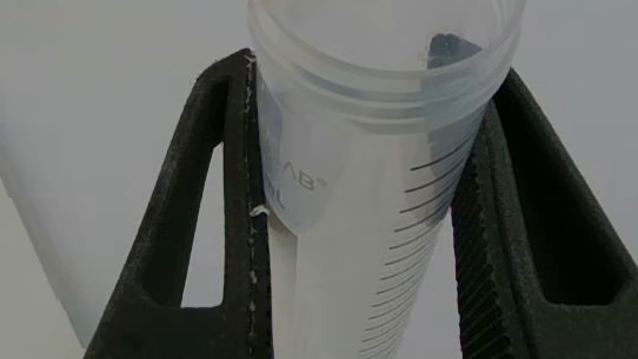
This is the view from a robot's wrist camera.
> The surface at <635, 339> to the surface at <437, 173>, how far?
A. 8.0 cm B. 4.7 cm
B. 4.7 cm
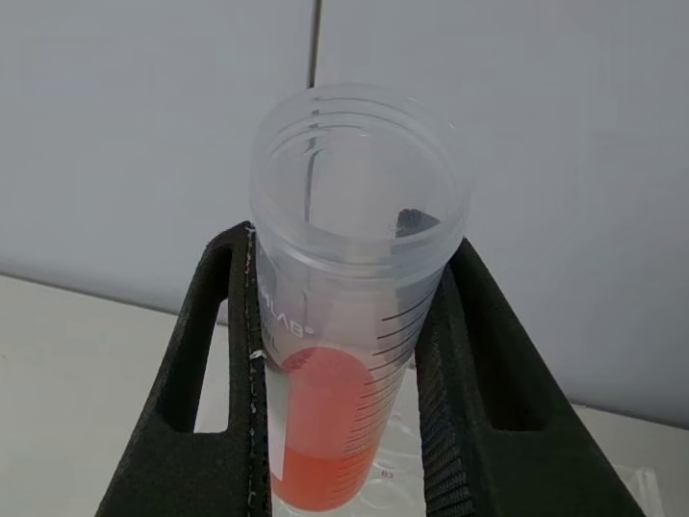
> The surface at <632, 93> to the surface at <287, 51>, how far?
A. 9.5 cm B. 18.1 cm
B. 18.1 cm
